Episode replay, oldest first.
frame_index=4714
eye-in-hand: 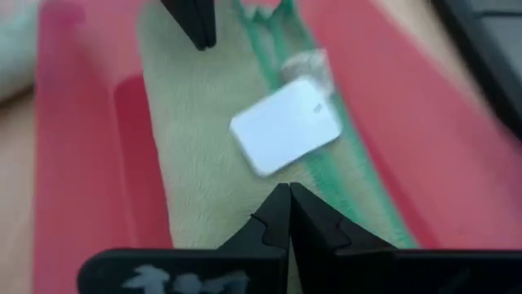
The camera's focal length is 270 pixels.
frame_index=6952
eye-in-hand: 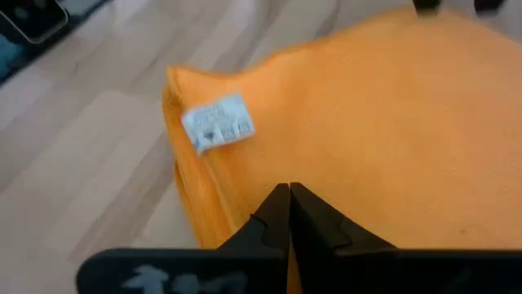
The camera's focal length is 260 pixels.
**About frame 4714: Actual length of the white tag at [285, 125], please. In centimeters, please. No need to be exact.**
5 cm

